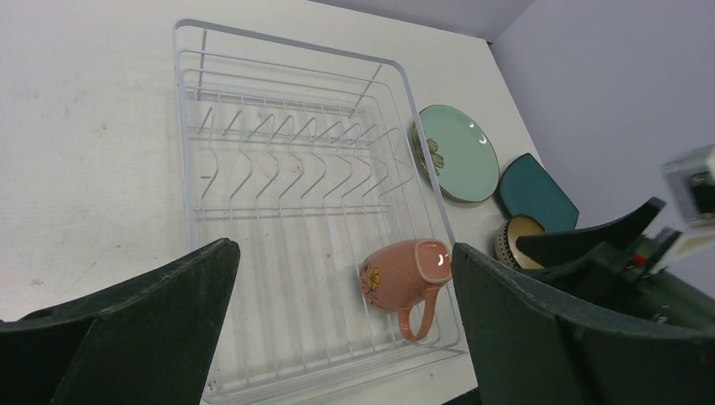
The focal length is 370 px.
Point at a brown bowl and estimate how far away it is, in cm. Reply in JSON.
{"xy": [519, 225], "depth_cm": 61.2}
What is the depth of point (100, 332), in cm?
7.1
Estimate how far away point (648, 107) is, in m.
0.678
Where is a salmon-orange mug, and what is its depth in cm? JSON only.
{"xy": [405, 272], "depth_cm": 39.4}
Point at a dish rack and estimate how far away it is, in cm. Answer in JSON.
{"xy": [303, 186], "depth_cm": 51.4}
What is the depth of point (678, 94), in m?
0.640
